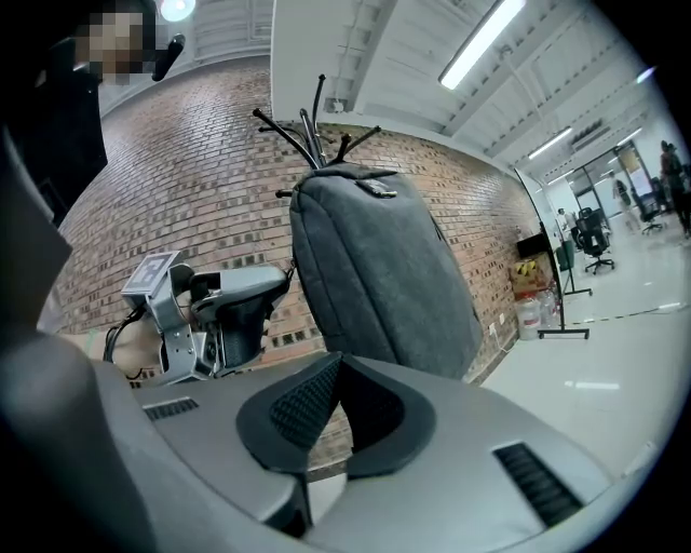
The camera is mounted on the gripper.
direct distance the spot at (x=324, y=169)–the bag at (x=378, y=270) (inches) = 8
direct distance the spot at (x=438, y=167)–the spot at (x=308, y=181) (inches) = 71
direct distance the spot at (x=194, y=301)–the spot at (x=344, y=189) (inches) = 9
direct distance the spot at (x=486, y=291)–the spot at (x=447, y=363) (inches) = 64
